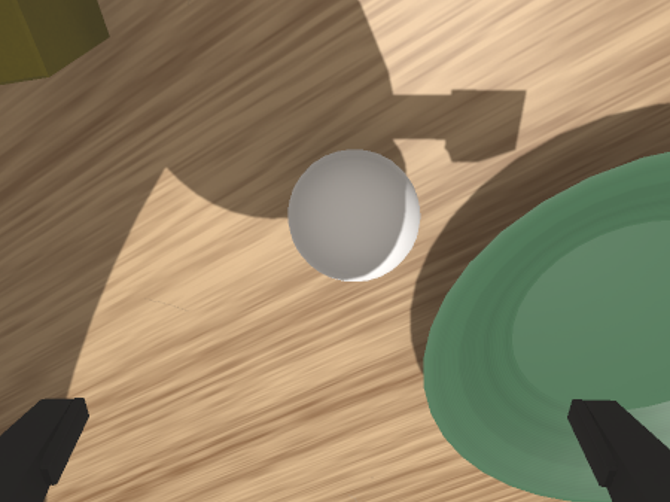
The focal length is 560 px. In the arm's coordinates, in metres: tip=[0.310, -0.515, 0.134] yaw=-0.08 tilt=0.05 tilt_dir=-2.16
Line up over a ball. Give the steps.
Ball: pixel (353, 215)
Where the gripper would land: (332, 258)
Offset right in the picture ≈ 0.006 m
Offset up in the picture ≈ 0.013 m
Picture right, in the arm's axes = (cos(yaw), sin(yaw)) = (cos(-0.08), sin(-0.08)) = (0.997, -0.080)
Picture up, in the arm's axes = (-sin(yaw), cos(yaw)) = (0.080, 0.997)
Move = offset right × picture right + offset up × picture up = 0.006 × (0.997, -0.080) + 0.013 × (0.080, 0.997) = (0.007, 0.012) m
Goal = tip + move = (0.310, -0.515) + (0.007, 0.012) = (0.317, -0.503) m
Distance to move = √(0.007² + 0.012²) = 0.014 m
Lined up before moving (within 0.02 m)? 0.014 < 0.02, so yes
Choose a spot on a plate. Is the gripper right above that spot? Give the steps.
Plate: pixel (633, 322)
Where the gripper would land: (332, 258)
Offset right in the picture ≈ 0.112 m
Offset up in the picture ≈ -0.052 m
Picture right, in the arm's axes = (cos(yaw), sin(yaw)) = (cos(-0.08), sin(-0.08)) = (0.997, -0.080)
Picture up, in the arm's axes = (-sin(yaw), cos(yaw)) = (0.080, 0.997)
Move = offset right × picture right + offset up × picture up = 0.112 × (0.997, -0.080) + (-0.052) × (0.080, 0.997) = (0.108, -0.061) m
Goal = tip + move = (0.310, -0.515) + (0.108, -0.061) = (0.418, -0.576) m
Distance to move = √(0.108² + (-0.061)²) = 0.124 m
Lined up (within 0.02 m)? 0.124 ≥ 0.02, so no
